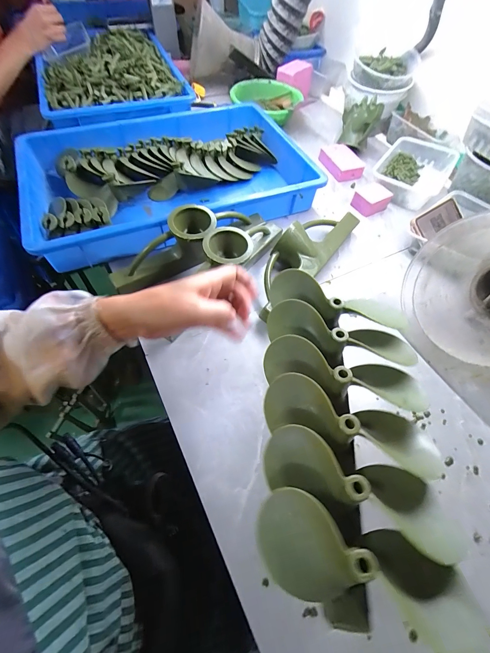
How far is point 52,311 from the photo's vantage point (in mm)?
288

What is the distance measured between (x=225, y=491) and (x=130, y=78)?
96.6 cm

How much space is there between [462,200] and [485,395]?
462 mm

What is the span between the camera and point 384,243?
0.618 m

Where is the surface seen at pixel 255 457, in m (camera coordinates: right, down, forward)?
(0.013, 0.168, 0.376)

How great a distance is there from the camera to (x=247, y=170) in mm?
707

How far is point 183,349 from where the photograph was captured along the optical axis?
0.462 metres

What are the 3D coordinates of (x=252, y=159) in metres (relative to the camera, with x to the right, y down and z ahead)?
(0.019, -0.408, 0.721)

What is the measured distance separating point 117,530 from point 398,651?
328 millimetres

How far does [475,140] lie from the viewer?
2.052 feet

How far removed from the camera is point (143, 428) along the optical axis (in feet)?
1.673

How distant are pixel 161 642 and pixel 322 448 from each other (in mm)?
344

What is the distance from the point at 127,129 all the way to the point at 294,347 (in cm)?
68.9

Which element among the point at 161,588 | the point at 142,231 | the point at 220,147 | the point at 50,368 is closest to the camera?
the point at 50,368

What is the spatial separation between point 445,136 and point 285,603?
105.4cm

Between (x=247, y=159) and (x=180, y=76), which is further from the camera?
(x=180, y=76)

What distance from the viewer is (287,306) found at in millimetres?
338

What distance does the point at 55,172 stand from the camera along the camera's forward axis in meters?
0.682

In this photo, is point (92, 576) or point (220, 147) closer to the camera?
point (92, 576)

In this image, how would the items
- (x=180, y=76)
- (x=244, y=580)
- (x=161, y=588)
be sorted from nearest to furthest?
(x=244, y=580) < (x=161, y=588) < (x=180, y=76)

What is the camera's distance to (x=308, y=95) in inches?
36.97

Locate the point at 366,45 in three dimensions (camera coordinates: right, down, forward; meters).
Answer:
(0.455, -1.051, 1.102)

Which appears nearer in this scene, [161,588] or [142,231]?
[161,588]
